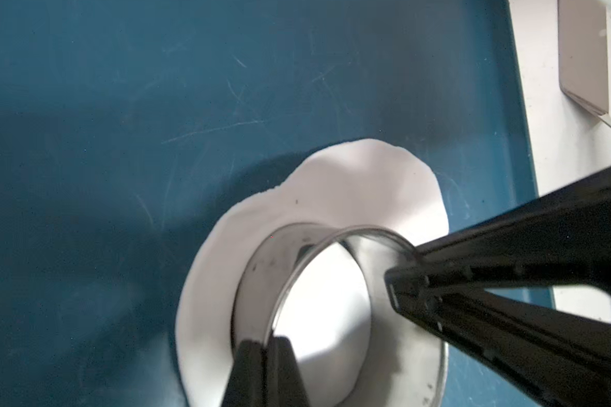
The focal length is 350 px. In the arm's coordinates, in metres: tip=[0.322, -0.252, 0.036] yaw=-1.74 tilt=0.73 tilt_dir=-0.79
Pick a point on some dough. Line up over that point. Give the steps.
Dough: pixel (361, 182)
Where the gripper would land: (251, 334)
Error right in the picture: about 0.051 m
Error up in the picture: about 0.044 m
Picture right, in the arm's axes = (cos(yaw), sin(yaw)) = (cos(-1.74), sin(-1.74)) = (-0.168, -0.986)
Picture up, in the arm's axes = (-sin(yaw), cos(yaw)) = (0.986, -0.168)
Move = error right * picture right + error up * picture up = 0.051 * (-0.168, -0.986) + 0.044 * (0.986, -0.168) = (0.035, -0.058) m
Target = tip + move = (0.322, -0.252) + (0.035, -0.058) = (0.357, -0.310) m
Length of the move = sqrt(0.035^2 + (-0.058)^2) = 0.068 m
Lined up before the move (within 0.02 m)? 0.068 >= 0.02, so no
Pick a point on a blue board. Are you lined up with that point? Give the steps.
Blue board: pixel (117, 29)
Where the gripper would land: (251, 334)
Error right in the picture: about -0.040 m
Error up in the picture: about 0.087 m
Picture right, in the arm's axes = (cos(yaw), sin(yaw)) = (cos(-1.74), sin(-1.74)) = (-0.168, -0.986)
Picture up, in the arm's axes = (-sin(yaw), cos(yaw)) = (0.986, -0.168)
Move = error right * picture right + error up * picture up = -0.040 * (-0.168, -0.986) + 0.087 * (0.986, -0.168) = (0.093, 0.025) m
Target = tip + move = (0.322, -0.252) + (0.093, 0.025) = (0.415, -0.227) m
Length of the move = sqrt(0.093^2 + 0.025^2) = 0.096 m
Lined up (within 0.02 m)? 0.096 >= 0.02, so no
